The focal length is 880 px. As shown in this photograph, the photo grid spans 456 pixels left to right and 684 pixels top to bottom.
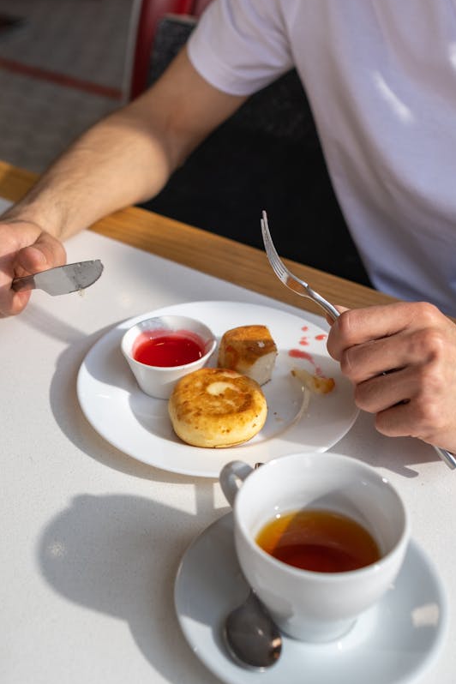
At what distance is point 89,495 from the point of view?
813mm

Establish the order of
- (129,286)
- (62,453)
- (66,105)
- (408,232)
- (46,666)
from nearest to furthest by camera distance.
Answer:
1. (46,666)
2. (62,453)
3. (129,286)
4. (408,232)
5. (66,105)

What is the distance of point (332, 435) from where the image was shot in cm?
87

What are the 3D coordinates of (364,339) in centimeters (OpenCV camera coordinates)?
(13, 0, 85)

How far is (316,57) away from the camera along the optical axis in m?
1.35

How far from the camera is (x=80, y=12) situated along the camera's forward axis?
460cm

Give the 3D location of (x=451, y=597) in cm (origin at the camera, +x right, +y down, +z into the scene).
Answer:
(19, 21, 74)

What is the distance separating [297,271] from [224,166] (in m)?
0.57

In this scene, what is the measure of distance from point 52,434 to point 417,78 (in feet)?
2.41

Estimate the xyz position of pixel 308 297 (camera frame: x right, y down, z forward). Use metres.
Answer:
(0.10, -0.05, 1.09)

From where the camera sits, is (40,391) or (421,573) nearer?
(421,573)

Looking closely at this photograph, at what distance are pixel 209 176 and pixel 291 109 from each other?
195 millimetres

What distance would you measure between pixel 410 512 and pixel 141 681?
1.01 ft

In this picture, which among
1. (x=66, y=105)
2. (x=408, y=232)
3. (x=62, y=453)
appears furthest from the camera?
(x=66, y=105)

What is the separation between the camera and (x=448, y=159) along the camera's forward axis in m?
1.24

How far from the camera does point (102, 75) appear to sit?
13.1 feet

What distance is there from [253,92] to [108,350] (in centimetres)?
67

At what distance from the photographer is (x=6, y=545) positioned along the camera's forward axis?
29.8 inches

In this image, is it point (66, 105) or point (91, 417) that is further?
point (66, 105)

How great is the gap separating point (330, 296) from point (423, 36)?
0.41m

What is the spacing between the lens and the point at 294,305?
109cm

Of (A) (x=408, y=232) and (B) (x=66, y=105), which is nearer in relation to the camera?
(A) (x=408, y=232)

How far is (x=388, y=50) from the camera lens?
127 centimetres
